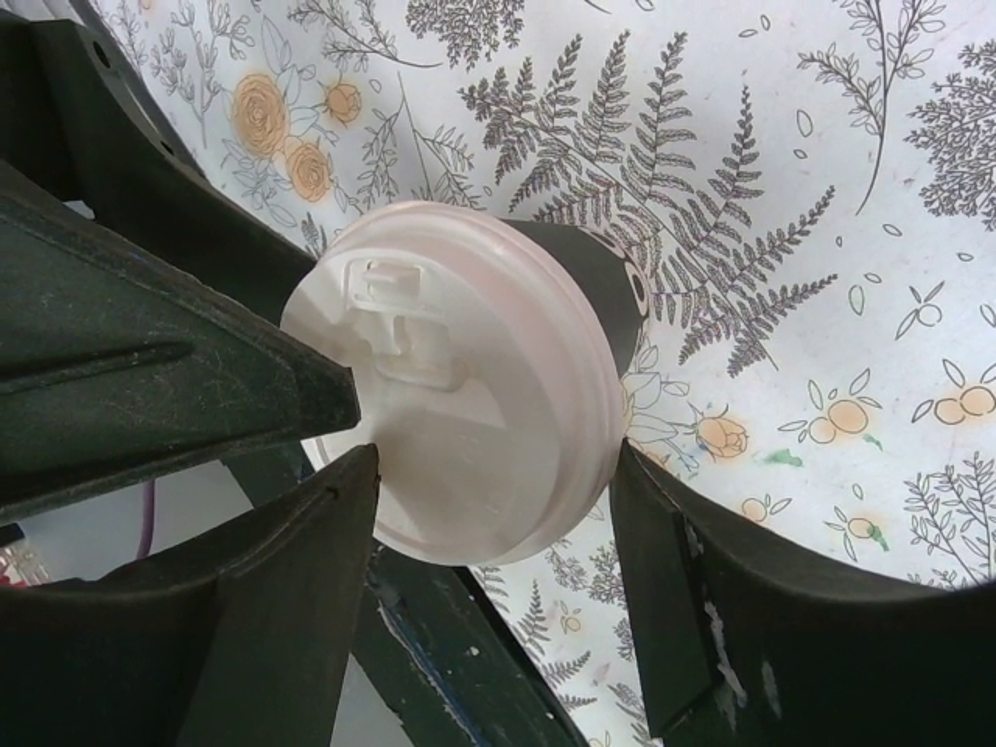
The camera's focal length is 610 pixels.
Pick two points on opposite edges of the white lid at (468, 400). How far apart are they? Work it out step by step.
Real size ≈ 8.7 cm
Edges: (333, 245), (575, 524)
Size in pixels = √((575 - 333)² + (524 - 245)²) = 369 px
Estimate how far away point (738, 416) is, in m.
0.231
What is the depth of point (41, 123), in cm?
16.9
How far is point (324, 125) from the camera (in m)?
0.286
